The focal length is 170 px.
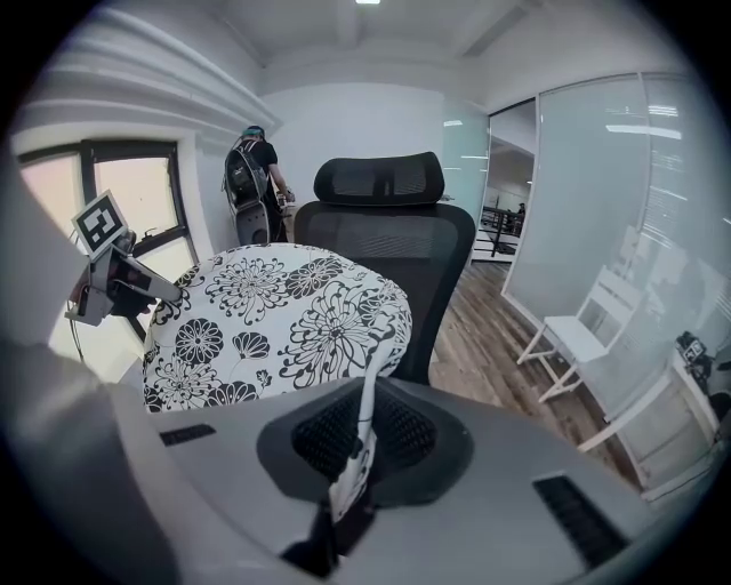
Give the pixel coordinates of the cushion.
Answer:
(274,321)

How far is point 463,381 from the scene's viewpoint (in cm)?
93.5

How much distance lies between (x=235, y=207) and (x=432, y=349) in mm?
1607

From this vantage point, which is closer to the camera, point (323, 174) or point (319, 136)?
point (323, 174)

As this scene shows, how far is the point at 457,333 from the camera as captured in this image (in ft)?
4.26

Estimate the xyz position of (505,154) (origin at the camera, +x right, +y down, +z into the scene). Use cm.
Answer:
(205.3, -205.0, 174.7)

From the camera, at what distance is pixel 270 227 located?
121.6cm

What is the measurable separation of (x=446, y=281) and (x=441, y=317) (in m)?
0.09

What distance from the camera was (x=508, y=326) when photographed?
1311mm

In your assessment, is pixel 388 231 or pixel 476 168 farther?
pixel 476 168

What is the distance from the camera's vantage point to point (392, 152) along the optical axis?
1701 mm

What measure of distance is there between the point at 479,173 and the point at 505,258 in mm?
1656

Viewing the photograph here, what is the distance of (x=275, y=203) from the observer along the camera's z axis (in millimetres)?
1261

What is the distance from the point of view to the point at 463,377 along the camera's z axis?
955mm

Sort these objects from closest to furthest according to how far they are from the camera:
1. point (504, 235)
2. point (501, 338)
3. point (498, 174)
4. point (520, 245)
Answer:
point (501, 338)
point (520, 245)
point (498, 174)
point (504, 235)

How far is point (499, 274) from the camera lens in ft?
7.30

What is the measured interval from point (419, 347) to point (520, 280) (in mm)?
1861

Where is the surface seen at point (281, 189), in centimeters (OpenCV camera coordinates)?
(-74.4, -88.7, 126.8)
